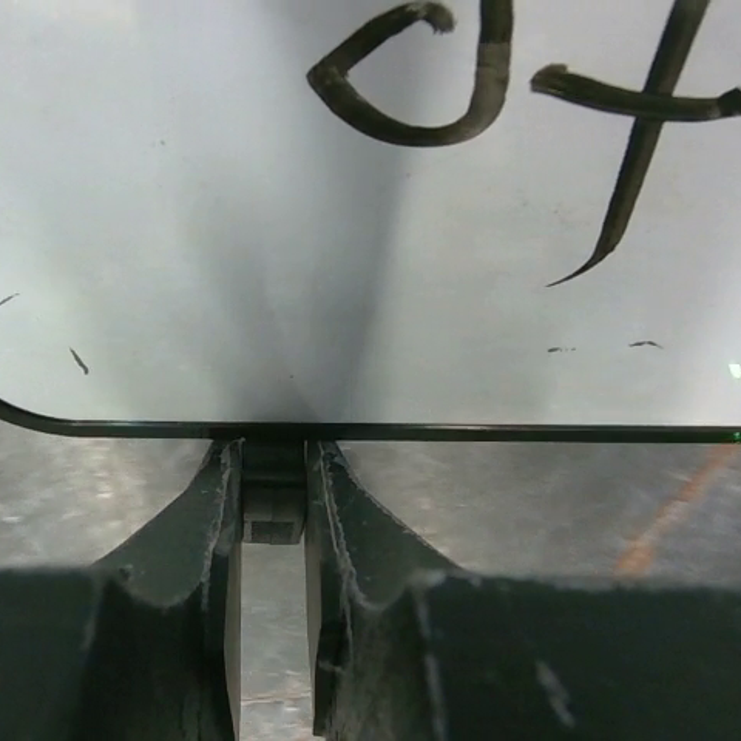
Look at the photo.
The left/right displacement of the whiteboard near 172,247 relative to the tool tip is 0.014 meters left.
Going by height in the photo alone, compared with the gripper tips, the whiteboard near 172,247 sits higher.
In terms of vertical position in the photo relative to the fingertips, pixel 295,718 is further down.
